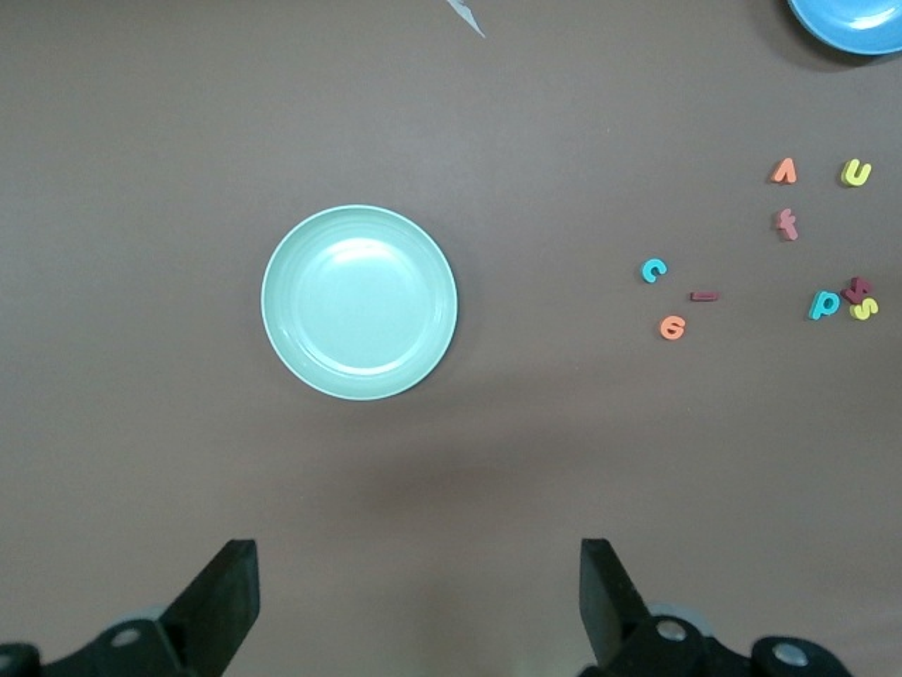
The real-world width of the green plate is close to 20 centimetres.
